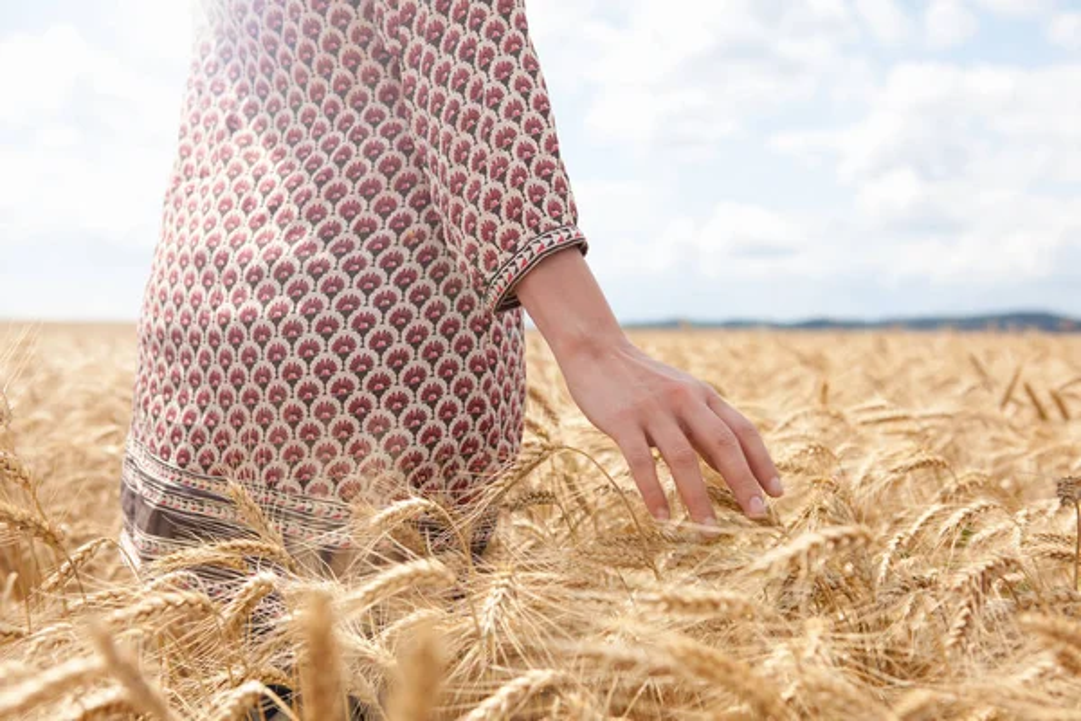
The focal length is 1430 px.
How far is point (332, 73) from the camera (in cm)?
117.0
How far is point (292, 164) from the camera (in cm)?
117.7
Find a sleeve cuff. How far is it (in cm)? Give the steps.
Pixel: (526, 264)
Edges: (485, 301), (575, 226)
Size in the image = sqrt((575 - 485)^2 + (301 - 226)^2) = 117 px
Real size ≈ 8.5 cm
Depth = focal length * real size / size in the image = 1430 * 8.5 / 117 = 103.9 cm
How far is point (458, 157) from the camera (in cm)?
106.6
